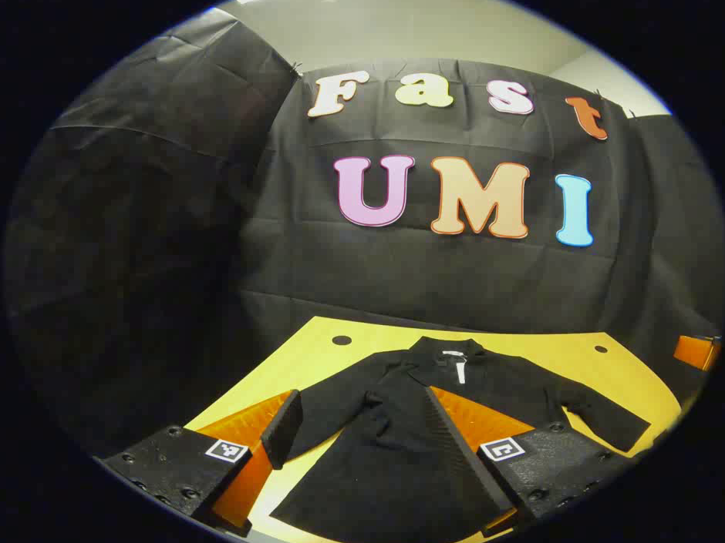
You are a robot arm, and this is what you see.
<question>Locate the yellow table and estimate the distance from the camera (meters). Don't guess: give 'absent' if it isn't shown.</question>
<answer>column 318, row 343, 0.560 m</answer>
